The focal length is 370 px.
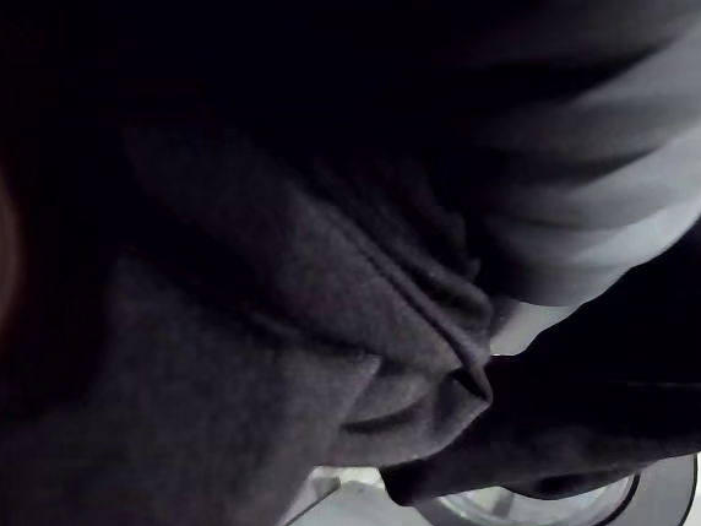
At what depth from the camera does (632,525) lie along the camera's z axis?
1.394 ft

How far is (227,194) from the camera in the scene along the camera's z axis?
0.06 metres

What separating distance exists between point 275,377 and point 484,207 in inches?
1.69

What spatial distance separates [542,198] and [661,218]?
0.87 inches

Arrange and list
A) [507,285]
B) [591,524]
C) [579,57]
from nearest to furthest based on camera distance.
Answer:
[579,57] → [507,285] → [591,524]

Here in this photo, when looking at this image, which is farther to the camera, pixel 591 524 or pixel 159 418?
pixel 591 524

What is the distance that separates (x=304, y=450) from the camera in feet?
0.20

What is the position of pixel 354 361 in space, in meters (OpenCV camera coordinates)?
(0.001, 0.016, 0.061)

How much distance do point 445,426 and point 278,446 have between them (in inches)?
1.38

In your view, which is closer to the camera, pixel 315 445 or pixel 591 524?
pixel 315 445

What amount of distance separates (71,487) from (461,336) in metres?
0.06

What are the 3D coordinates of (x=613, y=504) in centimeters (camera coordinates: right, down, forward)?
(32.7, 30.0, 44.1)

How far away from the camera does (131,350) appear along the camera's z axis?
0.06 metres

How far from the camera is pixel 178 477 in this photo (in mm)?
55

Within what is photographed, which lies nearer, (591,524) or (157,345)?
(157,345)

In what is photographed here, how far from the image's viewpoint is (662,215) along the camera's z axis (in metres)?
0.06

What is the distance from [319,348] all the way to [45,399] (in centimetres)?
4.0

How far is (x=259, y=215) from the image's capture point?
0.06 m

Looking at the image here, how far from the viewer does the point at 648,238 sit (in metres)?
0.06

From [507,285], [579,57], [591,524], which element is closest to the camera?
[579,57]

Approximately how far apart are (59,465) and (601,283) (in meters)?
0.09

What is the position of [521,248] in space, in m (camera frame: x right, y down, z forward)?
(0.030, -0.003, 0.064)

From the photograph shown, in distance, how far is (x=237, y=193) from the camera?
57 millimetres
